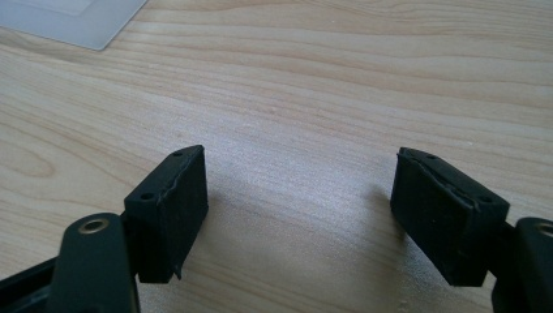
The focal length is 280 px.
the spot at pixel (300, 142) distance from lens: 11.8 cm
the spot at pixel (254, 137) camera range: 11.9 cm
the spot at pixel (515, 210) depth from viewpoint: 10.5 cm
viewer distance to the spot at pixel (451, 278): 6.7 cm
